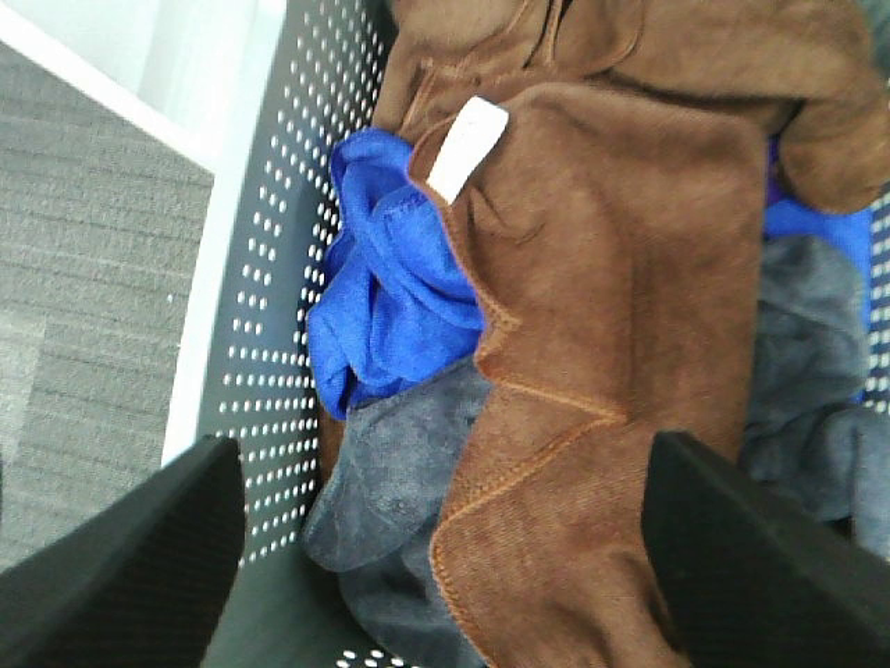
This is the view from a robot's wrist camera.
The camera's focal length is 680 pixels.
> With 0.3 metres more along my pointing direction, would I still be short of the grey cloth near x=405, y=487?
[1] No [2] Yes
[1]
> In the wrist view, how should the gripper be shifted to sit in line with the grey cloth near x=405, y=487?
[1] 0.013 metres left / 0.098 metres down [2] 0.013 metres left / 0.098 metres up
[1]
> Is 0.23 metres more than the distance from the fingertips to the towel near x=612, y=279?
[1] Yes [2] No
[1]
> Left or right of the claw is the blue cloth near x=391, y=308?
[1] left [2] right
[1]
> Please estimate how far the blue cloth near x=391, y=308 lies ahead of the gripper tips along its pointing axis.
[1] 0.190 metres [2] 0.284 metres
[1]
